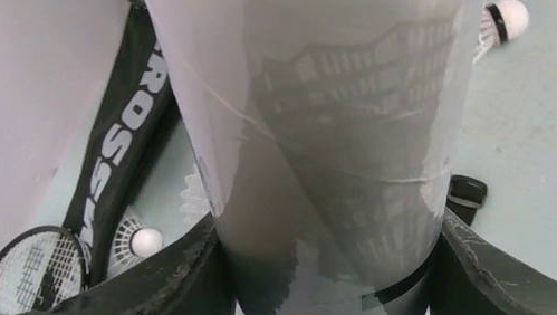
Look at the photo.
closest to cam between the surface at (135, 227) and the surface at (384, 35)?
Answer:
surface at (384, 35)
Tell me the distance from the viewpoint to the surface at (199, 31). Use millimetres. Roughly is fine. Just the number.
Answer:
66
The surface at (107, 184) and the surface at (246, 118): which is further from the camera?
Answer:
surface at (107, 184)
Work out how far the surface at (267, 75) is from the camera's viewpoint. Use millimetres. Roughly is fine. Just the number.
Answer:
66
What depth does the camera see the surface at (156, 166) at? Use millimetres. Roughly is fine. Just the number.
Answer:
499
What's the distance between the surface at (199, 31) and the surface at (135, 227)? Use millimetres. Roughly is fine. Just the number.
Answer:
428
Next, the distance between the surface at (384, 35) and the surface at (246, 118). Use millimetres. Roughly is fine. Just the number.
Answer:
24
